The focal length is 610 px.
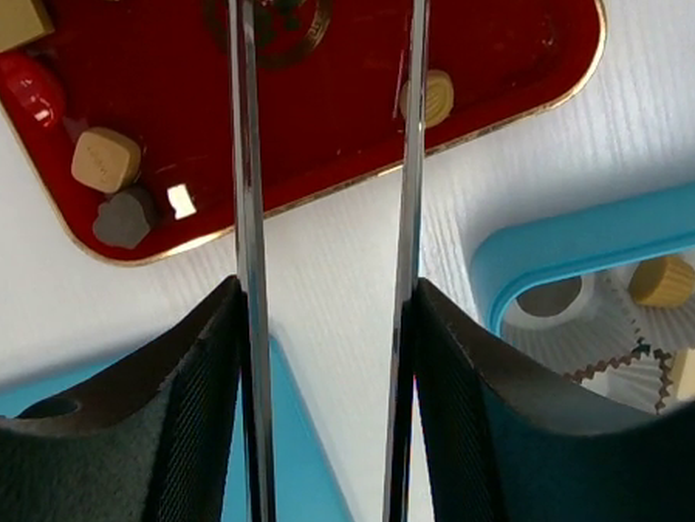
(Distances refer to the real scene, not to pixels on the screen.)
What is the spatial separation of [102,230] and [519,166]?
0.184 meters

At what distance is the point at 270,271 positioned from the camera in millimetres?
287

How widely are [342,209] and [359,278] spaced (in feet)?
0.110

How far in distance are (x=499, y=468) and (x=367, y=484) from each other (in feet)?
0.861

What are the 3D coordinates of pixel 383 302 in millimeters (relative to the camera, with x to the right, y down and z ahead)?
(17, 19, 288)

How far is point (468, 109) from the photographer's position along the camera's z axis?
249 millimetres

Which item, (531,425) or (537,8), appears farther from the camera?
(537,8)

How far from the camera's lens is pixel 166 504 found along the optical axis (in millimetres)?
82

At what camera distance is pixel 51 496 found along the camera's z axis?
5.2cm

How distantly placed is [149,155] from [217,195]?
0.116 feet

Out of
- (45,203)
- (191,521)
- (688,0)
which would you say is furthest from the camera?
(45,203)

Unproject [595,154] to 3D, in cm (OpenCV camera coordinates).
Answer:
(10.6, -4.6, 25.8)

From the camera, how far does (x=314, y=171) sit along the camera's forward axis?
0.864 ft

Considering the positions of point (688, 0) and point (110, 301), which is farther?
point (110, 301)

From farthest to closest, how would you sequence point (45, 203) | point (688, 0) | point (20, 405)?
1. point (20, 405)
2. point (45, 203)
3. point (688, 0)

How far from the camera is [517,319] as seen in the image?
0.898 feet

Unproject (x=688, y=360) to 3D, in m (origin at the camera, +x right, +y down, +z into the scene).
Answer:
(0.149, 0.043, 0.270)

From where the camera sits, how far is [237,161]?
10.43 inches

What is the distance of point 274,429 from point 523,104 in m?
0.197

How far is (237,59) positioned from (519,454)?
0.218 meters

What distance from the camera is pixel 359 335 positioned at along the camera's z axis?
11.61 inches

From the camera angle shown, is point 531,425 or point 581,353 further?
point 581,353

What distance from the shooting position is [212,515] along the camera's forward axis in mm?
114
